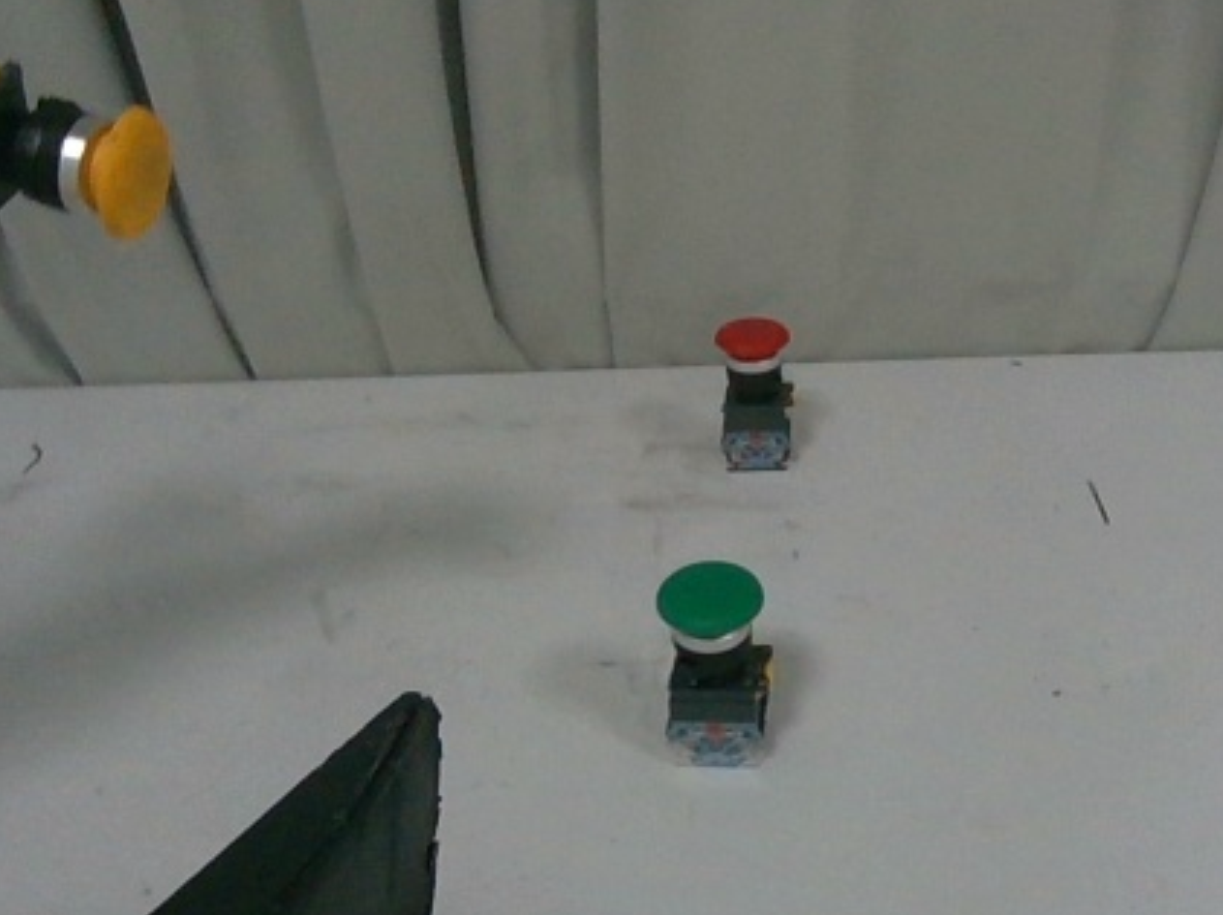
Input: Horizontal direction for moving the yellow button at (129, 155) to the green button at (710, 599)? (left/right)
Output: Right.
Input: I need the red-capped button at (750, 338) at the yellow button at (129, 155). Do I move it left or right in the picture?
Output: Left.
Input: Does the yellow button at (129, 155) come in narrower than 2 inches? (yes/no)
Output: Yes.
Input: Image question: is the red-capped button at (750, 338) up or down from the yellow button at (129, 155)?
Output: Down.
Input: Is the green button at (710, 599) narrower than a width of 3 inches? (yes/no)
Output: Yes.
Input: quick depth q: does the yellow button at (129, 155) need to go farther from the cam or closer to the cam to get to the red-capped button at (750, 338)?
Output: Farther.
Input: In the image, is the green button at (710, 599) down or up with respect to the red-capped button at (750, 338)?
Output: Down.
